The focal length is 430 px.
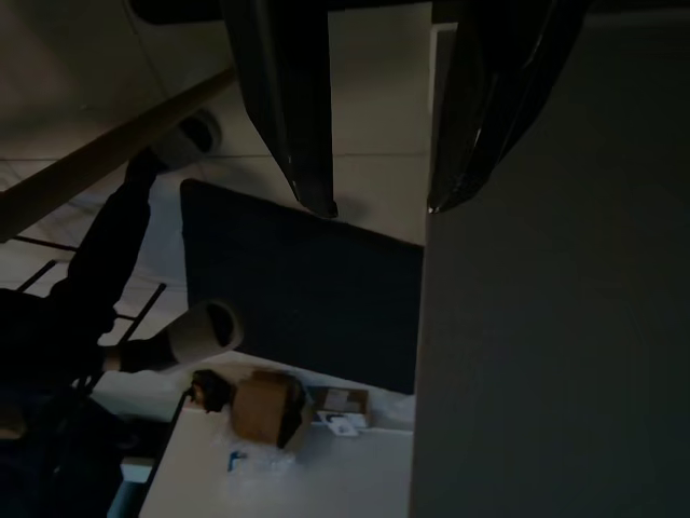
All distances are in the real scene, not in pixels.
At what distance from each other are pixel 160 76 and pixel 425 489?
916 millimetres

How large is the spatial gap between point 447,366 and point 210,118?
2.648 ft

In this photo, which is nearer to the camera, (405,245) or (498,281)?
(498,281)

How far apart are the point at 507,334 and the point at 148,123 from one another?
0.558 metres

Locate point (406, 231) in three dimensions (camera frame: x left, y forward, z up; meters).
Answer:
(-0.160, 1.099, 0.075)

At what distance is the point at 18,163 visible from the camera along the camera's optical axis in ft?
3.679

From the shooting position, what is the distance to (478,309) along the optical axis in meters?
0.321

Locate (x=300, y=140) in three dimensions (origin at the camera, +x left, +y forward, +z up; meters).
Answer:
(0.008, 0.078, 0.022)

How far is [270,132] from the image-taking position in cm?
7.7

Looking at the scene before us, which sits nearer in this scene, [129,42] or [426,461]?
[426,461]

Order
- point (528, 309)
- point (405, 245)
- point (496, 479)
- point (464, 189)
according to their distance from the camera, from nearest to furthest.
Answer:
1. point (464, 189)
2. point (496, 479)
3. point (528, 309)
4. point (405, 245)

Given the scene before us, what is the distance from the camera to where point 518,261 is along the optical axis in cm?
34.4

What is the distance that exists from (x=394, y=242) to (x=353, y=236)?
0.108 metres

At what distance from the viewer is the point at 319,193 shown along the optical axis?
0.311 ft

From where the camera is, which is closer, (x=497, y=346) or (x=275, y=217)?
(x=497, y=346)

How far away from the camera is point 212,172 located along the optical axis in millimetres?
1052

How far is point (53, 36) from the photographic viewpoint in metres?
0.852

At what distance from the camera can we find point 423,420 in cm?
27.4

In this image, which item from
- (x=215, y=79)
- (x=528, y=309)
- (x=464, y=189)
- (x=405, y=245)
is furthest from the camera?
(x=405, y=245)

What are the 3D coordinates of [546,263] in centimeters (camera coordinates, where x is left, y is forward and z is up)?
(-16.0, 33.9, -0.3)

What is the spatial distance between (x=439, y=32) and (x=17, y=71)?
34.88 inches

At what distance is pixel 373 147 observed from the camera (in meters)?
0.932

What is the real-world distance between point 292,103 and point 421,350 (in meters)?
0.262
